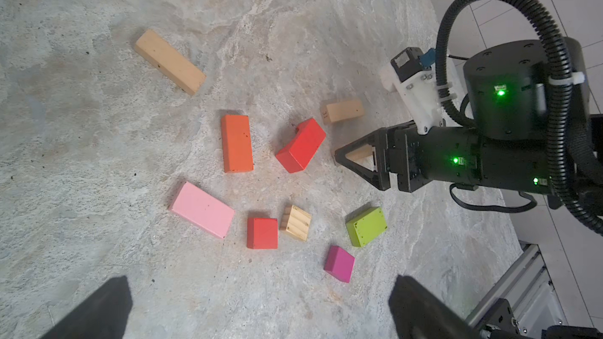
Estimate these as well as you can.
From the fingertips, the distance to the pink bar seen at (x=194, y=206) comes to eight inches.
